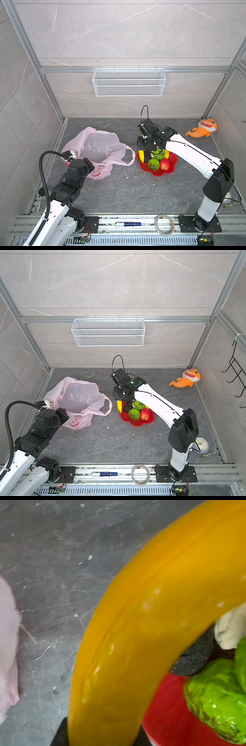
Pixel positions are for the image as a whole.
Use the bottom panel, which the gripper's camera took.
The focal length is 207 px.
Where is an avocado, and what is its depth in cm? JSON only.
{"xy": [193, 658], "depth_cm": 20.8}
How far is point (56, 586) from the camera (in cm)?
30.2
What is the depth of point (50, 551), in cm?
30.4
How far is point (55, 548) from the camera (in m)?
0.302
